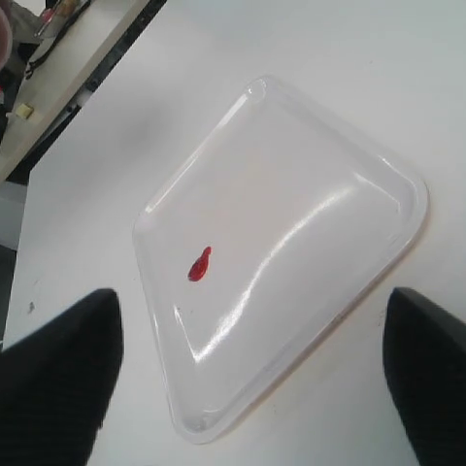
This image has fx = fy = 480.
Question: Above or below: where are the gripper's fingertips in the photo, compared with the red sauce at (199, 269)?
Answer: below

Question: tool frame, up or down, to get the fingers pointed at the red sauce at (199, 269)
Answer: down

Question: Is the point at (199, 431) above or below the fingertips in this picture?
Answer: below

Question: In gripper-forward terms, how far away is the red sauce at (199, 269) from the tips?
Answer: roughly 22.0 cm

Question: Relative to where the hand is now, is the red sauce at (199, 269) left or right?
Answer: left

